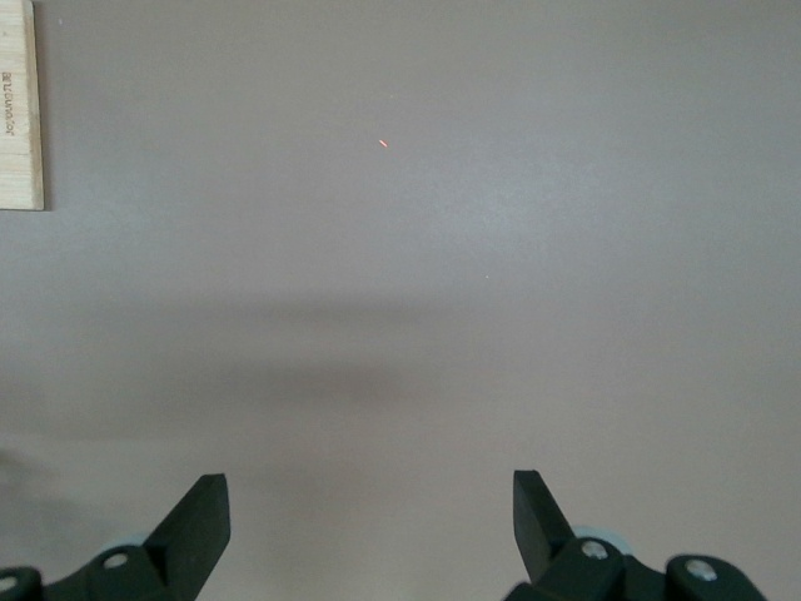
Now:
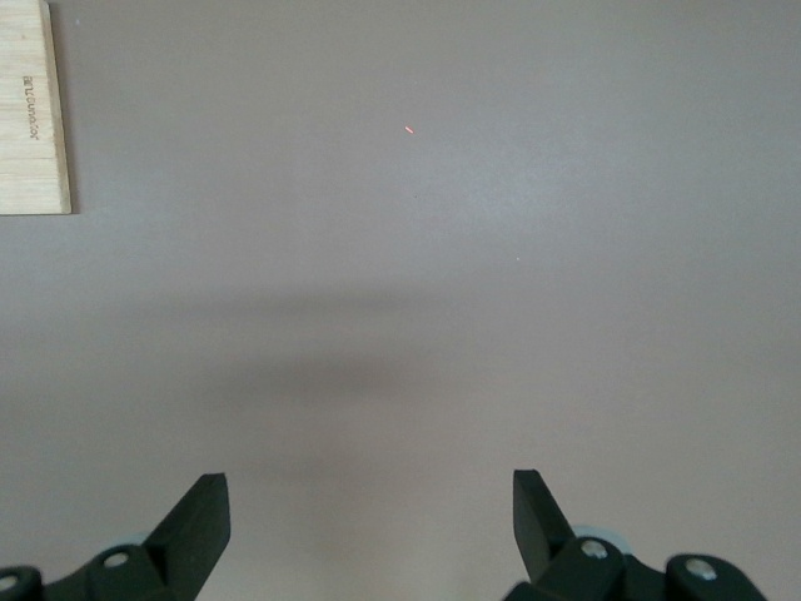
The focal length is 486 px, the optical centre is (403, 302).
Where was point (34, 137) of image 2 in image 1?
[10, 132]
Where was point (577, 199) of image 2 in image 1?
[548, 220]
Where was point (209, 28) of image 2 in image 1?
[190, 34]
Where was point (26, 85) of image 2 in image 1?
[5, 81]
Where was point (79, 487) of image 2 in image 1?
[35, 487]
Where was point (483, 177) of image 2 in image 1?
[455, 193]
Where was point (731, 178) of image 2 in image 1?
[703, 206]
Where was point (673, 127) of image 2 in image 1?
[647, 152]
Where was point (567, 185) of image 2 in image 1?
[539, 206]
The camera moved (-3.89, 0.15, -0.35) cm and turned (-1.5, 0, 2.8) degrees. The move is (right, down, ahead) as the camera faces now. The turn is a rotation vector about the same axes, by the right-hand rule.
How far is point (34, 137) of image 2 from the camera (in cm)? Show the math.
In image 1: (10, 132)
Lens distortion: small
Corrected for the turn = (10, 132) rotated by (1.5, 0, -2.8) degrees = (-2, 137)
Parallax in x = -2 − 34 = -36 px
Pixels from centre = -2 − 403 = -405 px
Depth = (focal length × move right − pixels from centre × move ahead) ÷ parallax = (486 × (-3.89) − (-405) × (-0.35)) ÷ (-36) = (-1890.54 − 141.75) ÷ (-36) = -2032.29 ÷ (-36) = 56.5 cm
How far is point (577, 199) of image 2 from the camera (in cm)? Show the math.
In image 1: (548, 220)
Lens distortion: small
Corrected for the turn = (548, 220) rotated by (1.5, 0, -2.8) degrees = (544, 200)
Parallax in x = 544 − 577 = -33 px
Pixels from centre = 544 − 403 = 141 px
Depth = (focal length × move right − pixels from centre × move ahead) ÷ parallax = (486 × (-3.89) − 141 × (-0.35)) ÷ (-33) = (-1890.54 − (-49.35)) ÷ (-33) = -1841.19 ÷ (-33) = 55.8 cm
